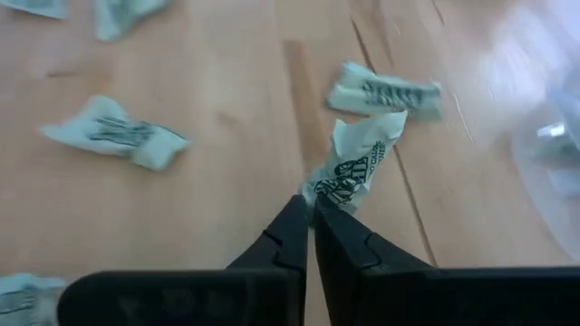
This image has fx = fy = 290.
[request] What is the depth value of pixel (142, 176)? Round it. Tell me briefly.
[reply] 13 centimetres.
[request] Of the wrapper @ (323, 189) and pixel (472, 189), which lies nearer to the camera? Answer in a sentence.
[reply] I'd say the wrapper @ (323, 189).
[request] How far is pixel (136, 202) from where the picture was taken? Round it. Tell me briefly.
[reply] Somewhere near 12 centimetres.
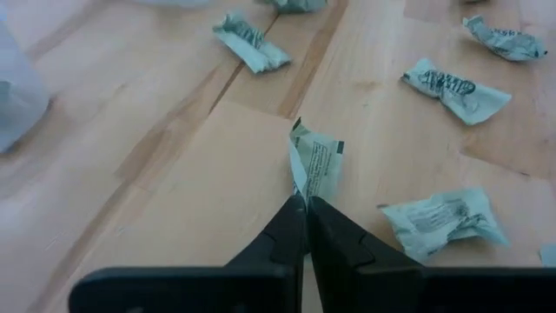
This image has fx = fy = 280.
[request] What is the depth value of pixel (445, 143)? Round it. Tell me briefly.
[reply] 15 centimetres.
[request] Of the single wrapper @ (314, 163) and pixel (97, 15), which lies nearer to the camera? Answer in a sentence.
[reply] I'd say the single wrapper @ (314, 163).
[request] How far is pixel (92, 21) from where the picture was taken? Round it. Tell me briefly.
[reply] Somewhere near 19 centimetres.
